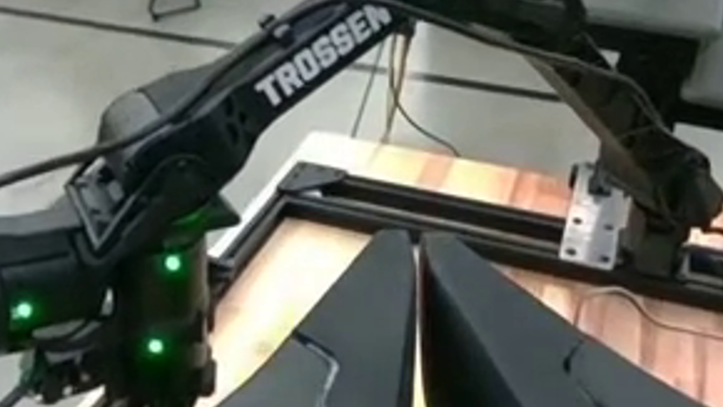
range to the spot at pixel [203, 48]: 3229 mm
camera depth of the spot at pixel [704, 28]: 977 mm
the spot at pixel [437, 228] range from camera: 826 mm
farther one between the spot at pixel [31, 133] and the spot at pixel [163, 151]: the spot at pixel [31, 133]
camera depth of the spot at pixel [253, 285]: 753 mm
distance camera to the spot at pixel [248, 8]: 3560 mm
